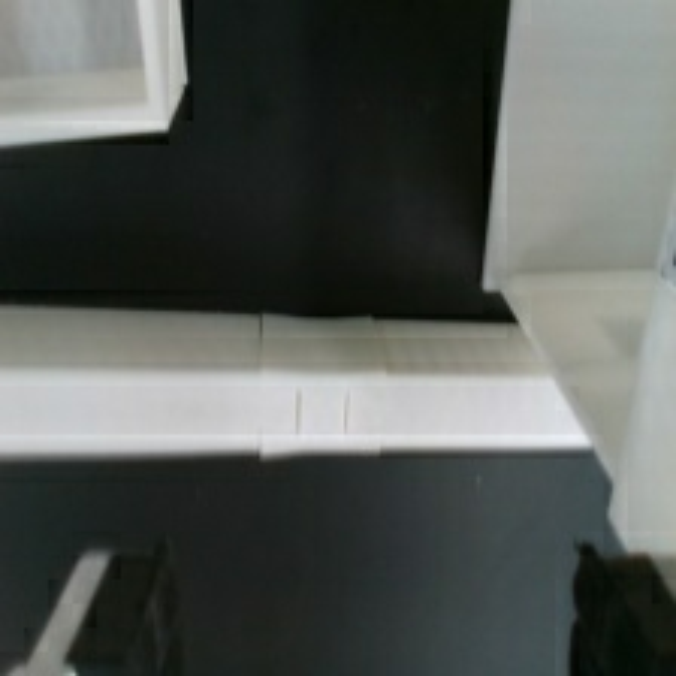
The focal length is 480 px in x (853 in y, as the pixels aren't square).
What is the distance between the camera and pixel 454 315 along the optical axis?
22.6 centimetres

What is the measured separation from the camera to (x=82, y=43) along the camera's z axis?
176mm

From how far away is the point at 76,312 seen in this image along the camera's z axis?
19.9 centimetres

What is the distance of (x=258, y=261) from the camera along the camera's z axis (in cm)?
20.6

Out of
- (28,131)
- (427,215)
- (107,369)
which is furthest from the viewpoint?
(427,215)

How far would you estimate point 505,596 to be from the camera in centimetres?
27.7

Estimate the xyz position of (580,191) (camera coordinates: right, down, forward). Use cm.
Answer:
(10.9, -3.6, 21.8)

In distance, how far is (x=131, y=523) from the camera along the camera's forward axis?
0.750 ft

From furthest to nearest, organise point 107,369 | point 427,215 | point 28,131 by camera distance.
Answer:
point 427,215 > point 107,369 > point 28,131

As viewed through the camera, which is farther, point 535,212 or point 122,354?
point 535,212

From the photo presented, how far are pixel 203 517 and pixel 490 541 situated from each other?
0.154 metres

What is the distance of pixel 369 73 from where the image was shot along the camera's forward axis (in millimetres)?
193

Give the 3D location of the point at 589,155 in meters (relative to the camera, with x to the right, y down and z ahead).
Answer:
(0.111, -0.045, 0.214)

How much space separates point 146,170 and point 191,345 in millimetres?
43

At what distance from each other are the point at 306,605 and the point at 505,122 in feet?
0.553

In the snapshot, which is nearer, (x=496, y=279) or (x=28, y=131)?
(x=28, y=131)

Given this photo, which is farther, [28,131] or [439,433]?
[439,433]

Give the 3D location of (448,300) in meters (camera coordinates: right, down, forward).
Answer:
(0.049, -0.009, 0.224)

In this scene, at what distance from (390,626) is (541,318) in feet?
0.432

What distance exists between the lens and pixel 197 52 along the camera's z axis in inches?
7.17

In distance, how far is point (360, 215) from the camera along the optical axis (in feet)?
0.679

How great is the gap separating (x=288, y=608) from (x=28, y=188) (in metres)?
0.163
